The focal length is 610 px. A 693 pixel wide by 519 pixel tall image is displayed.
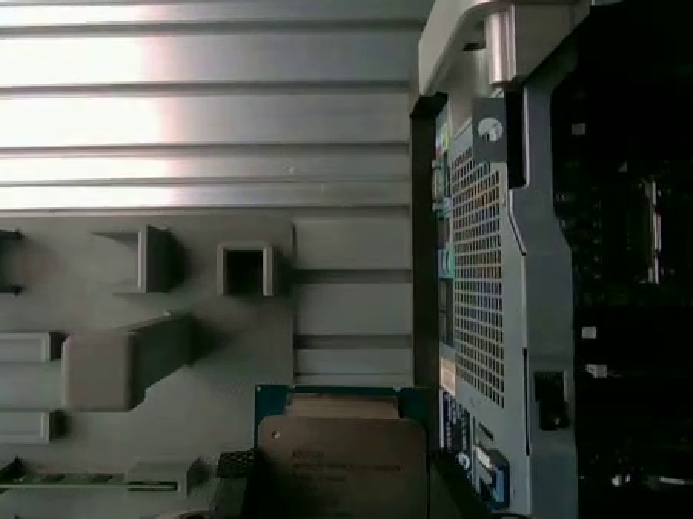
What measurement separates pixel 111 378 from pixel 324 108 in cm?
22.1

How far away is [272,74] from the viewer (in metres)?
0.38

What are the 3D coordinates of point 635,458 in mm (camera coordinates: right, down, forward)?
(146, 101, 321)

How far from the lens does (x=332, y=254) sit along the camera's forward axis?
37.8 cm

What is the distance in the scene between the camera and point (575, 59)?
23.0 centimetres

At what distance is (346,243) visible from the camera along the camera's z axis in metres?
0.38

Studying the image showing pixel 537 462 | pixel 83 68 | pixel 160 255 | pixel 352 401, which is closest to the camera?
pixel 352 401

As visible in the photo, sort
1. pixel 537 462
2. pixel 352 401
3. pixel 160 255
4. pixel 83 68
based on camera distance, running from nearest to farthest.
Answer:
pixel 352 401
pixel 537 462
pixel 160 255
pixel 83 68

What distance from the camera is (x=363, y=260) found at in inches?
14.92

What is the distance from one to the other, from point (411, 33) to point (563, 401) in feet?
0.85

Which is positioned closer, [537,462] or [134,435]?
[537,462]

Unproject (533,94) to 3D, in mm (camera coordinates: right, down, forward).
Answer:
(69, -61, 227)

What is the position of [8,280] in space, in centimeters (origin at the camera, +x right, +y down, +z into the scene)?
(-20.9, 1.3, 36.3)

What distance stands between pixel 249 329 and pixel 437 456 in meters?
0.23

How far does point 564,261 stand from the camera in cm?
21.0

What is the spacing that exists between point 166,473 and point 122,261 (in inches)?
5.03

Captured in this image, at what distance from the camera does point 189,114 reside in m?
0.38

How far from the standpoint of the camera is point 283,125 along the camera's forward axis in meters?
0.38

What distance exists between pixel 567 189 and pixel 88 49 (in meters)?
0.31

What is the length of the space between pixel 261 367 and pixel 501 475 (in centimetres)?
17.6

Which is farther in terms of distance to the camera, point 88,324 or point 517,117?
point 88,324

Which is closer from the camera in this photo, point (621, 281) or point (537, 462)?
point (537, 462)

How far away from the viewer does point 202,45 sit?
1.241 feet
